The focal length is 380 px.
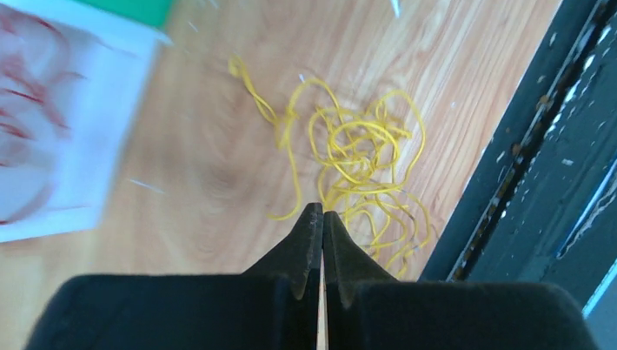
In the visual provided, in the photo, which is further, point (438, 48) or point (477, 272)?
point (477, 272)

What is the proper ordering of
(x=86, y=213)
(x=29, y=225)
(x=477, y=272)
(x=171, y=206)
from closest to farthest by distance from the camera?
(x=29, y=225), (x=86, y=213), (x=171, y=206), (x=477, y=272)

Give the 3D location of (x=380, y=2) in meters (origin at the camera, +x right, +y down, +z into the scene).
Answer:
(0.043, -0.104, 0.222)

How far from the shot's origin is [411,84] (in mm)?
240

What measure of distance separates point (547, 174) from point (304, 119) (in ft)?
0.618

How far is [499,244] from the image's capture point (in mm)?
291

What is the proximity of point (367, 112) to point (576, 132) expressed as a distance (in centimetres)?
15.9

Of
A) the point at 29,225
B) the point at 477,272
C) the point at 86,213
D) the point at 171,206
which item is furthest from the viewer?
the point at 477,272

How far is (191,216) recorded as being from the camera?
26.0cm

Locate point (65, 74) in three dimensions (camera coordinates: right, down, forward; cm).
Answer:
(-13.7, -5.7, 21.5)

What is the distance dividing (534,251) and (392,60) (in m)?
0.194

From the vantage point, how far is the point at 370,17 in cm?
22.4

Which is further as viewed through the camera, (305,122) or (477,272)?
(477,272)

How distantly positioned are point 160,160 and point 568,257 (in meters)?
0.321

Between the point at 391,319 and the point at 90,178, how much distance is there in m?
0.215

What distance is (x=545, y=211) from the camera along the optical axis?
0.926 ft

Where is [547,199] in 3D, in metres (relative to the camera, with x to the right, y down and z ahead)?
(0.184, 0.019, 0.279)

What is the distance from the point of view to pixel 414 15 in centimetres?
22.6

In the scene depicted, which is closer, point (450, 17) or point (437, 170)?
point (450, 17)

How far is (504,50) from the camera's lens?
0.778 feet

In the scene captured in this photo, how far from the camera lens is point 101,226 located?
0.257 m

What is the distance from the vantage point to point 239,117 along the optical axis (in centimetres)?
23.9

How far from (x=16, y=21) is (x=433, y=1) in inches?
9.23
